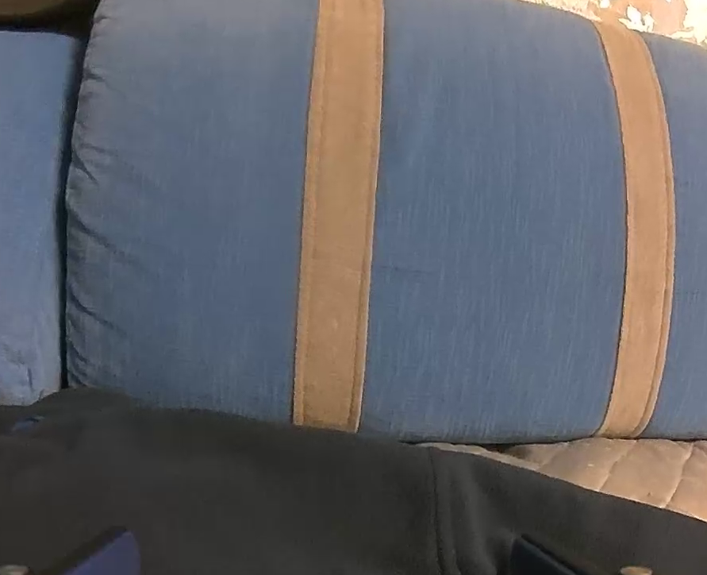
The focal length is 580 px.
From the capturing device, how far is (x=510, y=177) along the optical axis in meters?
0.36

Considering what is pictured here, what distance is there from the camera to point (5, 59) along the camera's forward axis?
360mm

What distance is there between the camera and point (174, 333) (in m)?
0.35

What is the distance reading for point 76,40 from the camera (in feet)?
1.28

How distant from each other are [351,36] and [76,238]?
222 mm

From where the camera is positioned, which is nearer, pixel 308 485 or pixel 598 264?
pixel 308 485

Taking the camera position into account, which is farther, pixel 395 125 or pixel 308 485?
pixel 395 125

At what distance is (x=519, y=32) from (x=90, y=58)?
0.29 metres

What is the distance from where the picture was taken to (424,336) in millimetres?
362

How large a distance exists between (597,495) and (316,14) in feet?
1.12

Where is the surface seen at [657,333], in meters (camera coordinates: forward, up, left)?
(0.376, -0.025, -0.215)

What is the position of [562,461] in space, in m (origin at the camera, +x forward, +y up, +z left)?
(0.353, -0.108, -0.137)

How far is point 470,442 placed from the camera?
0.38 m

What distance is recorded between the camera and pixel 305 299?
13.95 inches

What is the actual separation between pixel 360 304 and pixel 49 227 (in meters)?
0.22

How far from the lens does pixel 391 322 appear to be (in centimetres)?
35.9

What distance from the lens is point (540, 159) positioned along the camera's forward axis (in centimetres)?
36.4

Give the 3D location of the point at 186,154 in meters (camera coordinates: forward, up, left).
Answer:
(0.348, 0.085, 0.101)

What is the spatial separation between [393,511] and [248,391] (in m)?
0.13

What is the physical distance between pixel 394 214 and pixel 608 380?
18.5cm
